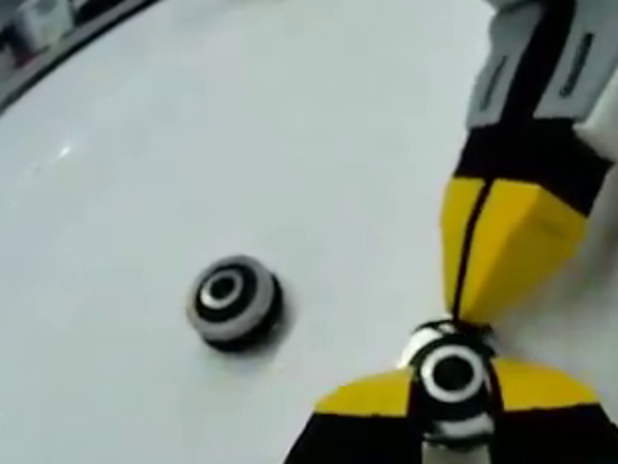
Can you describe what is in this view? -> A gripper with yellow and black fingers reaches in from the right and bottom over a smooth white surface. A small round black and grey part is held at the fingertips, and a similar part lies on the surface to the left. The edge of the white surface curves across the top left corner, with a blurry background beyond it.
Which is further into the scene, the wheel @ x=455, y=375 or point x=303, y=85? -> point x=303, y=85
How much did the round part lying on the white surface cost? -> Can't tell from the photo.
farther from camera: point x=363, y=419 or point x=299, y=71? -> point x=299, y=71
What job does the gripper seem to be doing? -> Handling small round parts.
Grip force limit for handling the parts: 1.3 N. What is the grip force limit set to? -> 1.3 N
